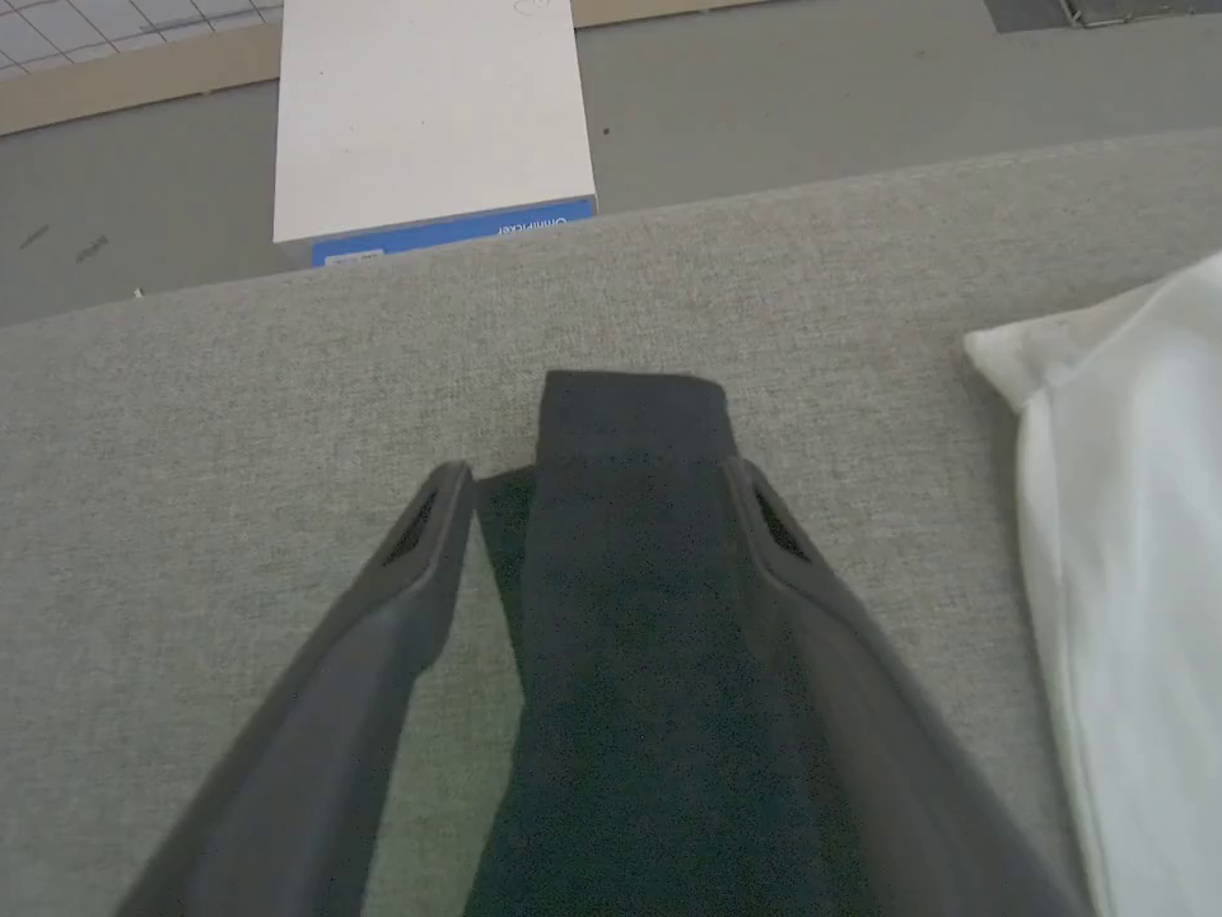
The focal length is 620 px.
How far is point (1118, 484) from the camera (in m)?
0.112
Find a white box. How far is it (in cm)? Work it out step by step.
Pixel: (428, 116)
Edge pixels: (276, 133), (587, 133)
Size in pixels = 587 - 276 = 311 px
Physical size ≈ 23.0 cm
Distance = focal length · physical size / size in pixels = 620 · 23.0 / 311 = 45.9 cm
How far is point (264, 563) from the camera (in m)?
0.140
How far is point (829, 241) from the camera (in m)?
0.154
